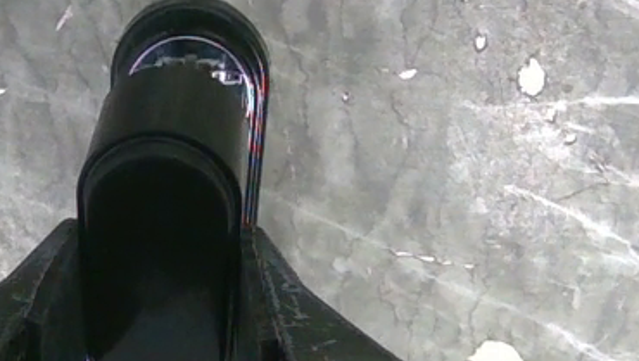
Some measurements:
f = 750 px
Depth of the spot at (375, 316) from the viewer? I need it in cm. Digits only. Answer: 20.5
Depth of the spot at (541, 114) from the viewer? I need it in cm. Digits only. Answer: 18.6
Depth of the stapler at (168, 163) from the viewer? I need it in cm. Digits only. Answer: 11.8
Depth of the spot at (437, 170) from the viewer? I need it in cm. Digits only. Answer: 18.9
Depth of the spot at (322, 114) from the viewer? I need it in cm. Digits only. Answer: 18.1
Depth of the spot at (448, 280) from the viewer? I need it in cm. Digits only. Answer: 20.2
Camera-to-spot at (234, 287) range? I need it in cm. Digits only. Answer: 13.1
